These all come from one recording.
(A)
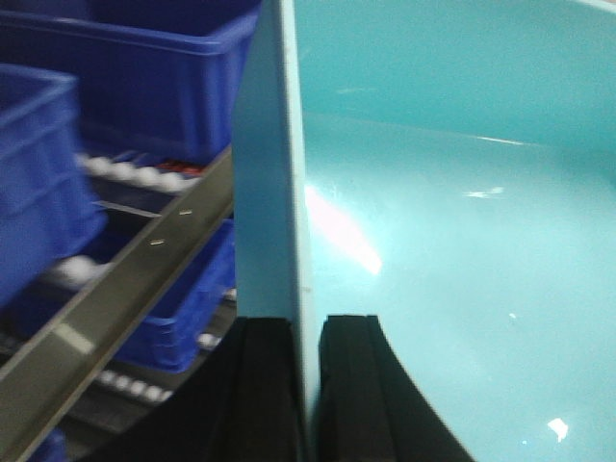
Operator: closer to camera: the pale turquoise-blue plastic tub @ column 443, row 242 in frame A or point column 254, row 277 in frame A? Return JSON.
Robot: {"result": "point column 254, row 277 in frame A"}
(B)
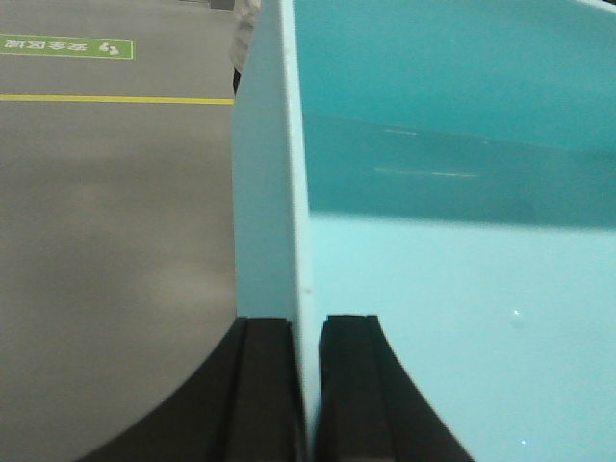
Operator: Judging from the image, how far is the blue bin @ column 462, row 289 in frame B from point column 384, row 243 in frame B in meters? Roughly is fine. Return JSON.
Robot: {"result_m": 0.05}
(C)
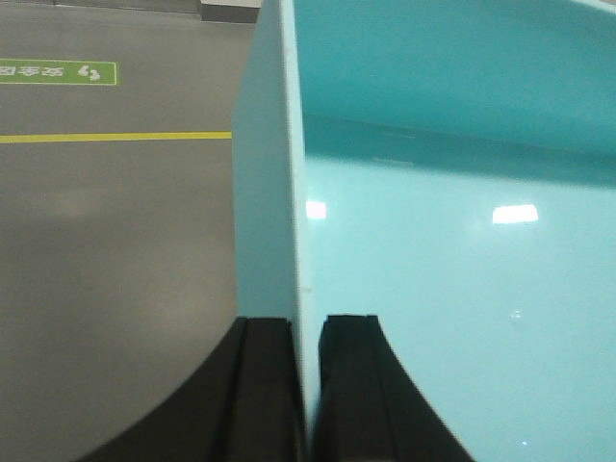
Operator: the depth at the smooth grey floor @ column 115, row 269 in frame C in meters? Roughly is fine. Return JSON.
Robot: {"result_m": 1.50}
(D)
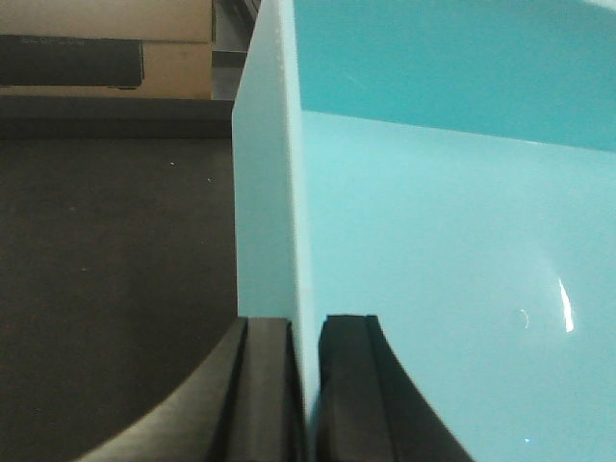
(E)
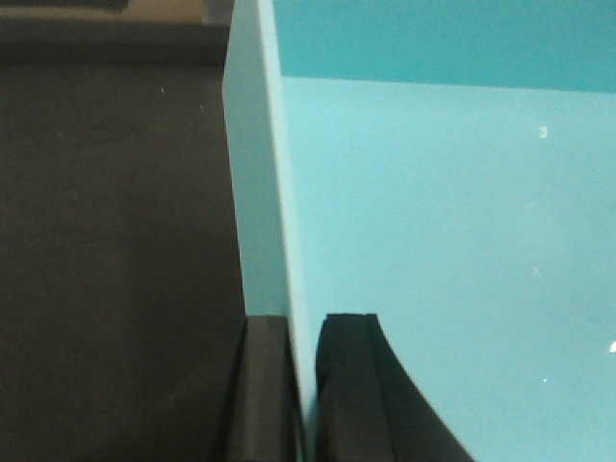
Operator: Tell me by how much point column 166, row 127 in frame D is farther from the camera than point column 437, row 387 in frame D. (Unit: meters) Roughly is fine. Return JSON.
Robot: {"result_m": 0.56}
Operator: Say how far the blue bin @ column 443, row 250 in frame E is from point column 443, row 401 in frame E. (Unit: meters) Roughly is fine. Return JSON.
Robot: {"result_m": 0.07}
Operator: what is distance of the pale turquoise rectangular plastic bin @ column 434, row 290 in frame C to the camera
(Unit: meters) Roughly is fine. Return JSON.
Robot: {"result_m": 0.24}
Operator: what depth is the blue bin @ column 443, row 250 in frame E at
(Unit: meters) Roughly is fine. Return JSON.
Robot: {"result_m": 0.23}
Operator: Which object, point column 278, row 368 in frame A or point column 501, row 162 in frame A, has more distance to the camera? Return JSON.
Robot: {"result": "point column 501, row 162 in frame A"}
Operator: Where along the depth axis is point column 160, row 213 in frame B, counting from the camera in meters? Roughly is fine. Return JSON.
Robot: {"result_m": 1.69}
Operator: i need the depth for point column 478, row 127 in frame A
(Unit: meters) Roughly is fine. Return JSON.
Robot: {"result_m": 0.27}
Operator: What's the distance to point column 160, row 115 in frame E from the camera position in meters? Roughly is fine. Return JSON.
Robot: {"result_m": 0.68}
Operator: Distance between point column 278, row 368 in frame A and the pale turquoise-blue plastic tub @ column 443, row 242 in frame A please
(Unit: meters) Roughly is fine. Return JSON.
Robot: {"result_m": 0.17}
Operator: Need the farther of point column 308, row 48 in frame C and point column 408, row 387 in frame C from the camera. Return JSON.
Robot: {"result": "point column 308, row 48 in frame C"}
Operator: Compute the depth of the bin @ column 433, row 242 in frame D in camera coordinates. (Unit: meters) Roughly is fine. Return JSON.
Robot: {"result_m": 0.24}
